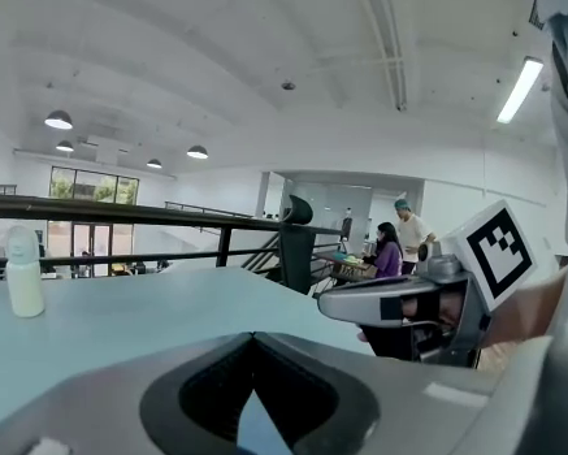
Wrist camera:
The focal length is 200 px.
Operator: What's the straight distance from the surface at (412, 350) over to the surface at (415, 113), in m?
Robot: approximately 4.21 m
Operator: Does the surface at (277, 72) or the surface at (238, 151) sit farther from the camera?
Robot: the surface at (238, 151)
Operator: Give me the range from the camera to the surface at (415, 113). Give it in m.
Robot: approximately 3.01 m
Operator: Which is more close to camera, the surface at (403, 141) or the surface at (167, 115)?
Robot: the surface at (403, 141)
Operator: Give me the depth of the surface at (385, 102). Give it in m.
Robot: approximately 3.24 m
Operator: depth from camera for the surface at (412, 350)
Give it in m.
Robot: approximately 0.17 m
